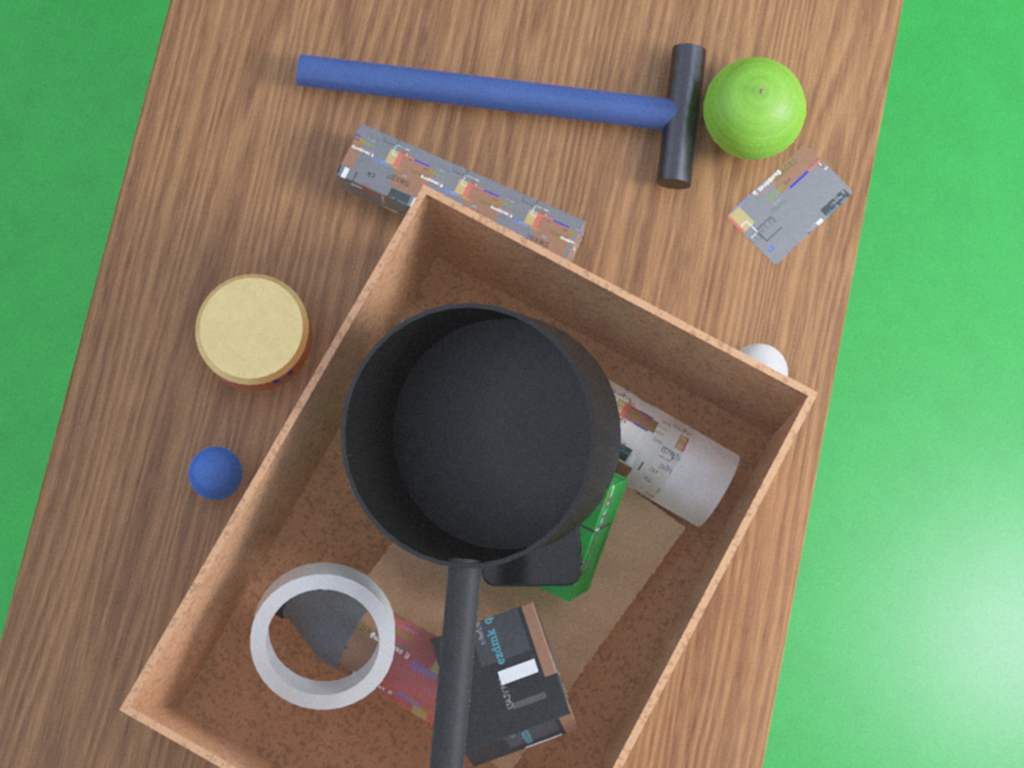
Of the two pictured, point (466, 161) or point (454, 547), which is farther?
point (466, 161)

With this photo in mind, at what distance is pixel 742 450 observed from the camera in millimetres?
1337

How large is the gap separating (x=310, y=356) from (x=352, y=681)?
0.890 ft

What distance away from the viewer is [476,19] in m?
1.405

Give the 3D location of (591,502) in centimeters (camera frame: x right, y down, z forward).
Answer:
(5.2, 7.8, 116.6)

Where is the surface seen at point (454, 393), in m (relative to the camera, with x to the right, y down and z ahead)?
(-0.040, 0.007, 1.230)

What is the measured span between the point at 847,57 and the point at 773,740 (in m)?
1.023

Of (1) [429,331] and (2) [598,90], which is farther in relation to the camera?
(2) [598,90]

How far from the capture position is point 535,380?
3.990ft

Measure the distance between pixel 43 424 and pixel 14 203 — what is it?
293mm

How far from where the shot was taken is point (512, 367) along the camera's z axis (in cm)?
122.0

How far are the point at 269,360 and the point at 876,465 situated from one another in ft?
3.625

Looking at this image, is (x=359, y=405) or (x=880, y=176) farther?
(x=880, y=176)

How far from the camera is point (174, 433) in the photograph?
134.4 cm

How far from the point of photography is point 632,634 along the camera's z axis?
1.311m

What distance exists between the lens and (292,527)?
132.7cm

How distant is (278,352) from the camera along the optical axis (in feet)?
4.329

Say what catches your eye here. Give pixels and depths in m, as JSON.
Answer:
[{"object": "can", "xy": [254, 332], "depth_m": 1.322}, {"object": "ball", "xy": [215, 473], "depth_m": 1.298}]
